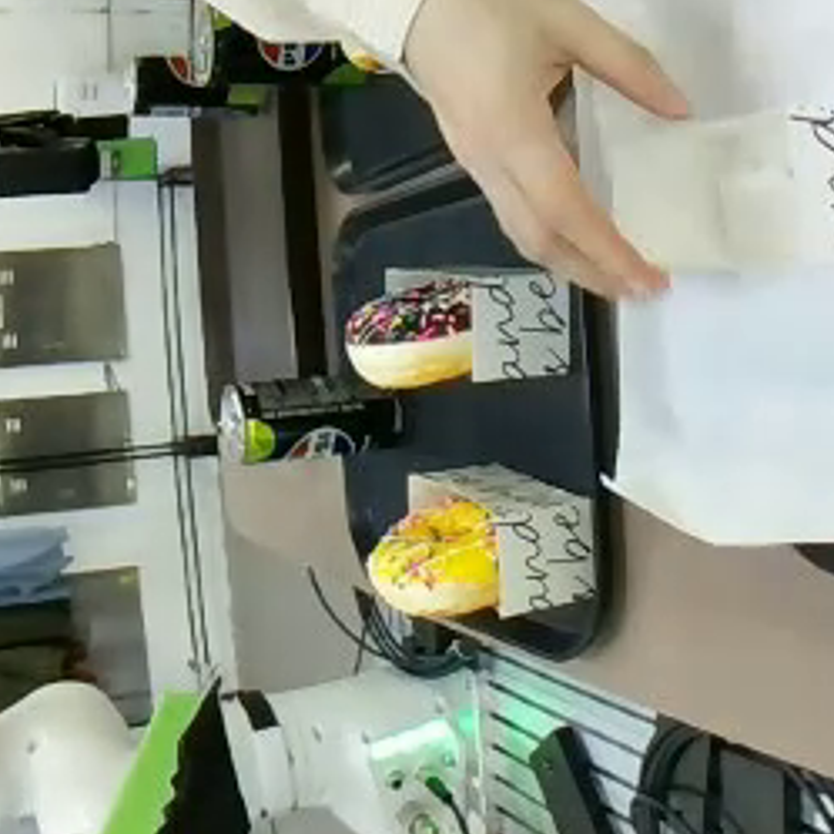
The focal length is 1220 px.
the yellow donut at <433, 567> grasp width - 53mm
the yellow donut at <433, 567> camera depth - 588mm
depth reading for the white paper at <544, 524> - 571mm
